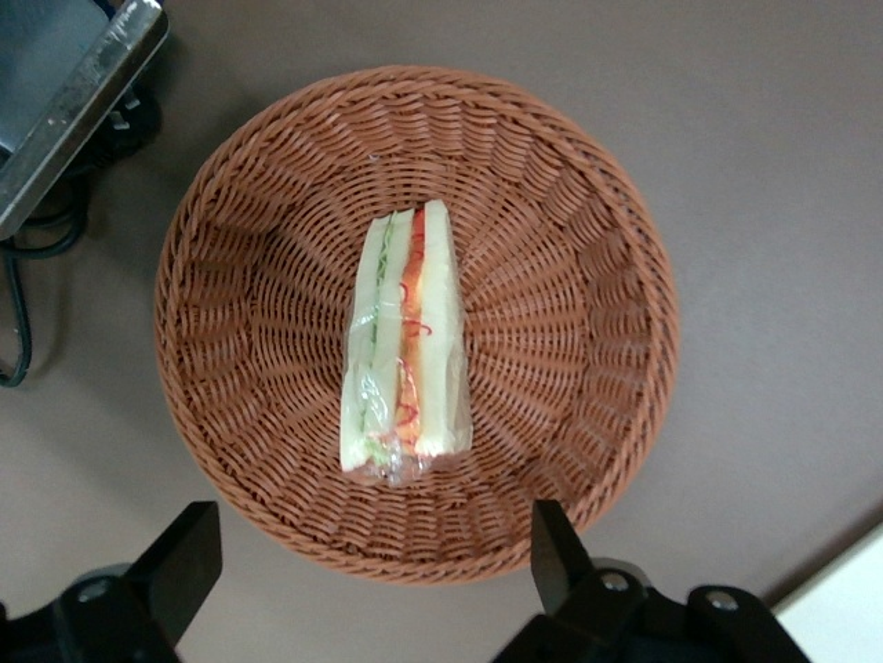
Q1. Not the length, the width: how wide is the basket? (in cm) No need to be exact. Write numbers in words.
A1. Twenty-nine centimetres.

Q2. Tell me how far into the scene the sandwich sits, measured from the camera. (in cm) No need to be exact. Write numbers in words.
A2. Twenty-five centimetres.

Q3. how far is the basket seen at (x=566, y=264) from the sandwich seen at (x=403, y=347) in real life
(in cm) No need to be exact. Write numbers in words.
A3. Twelve centimetres.

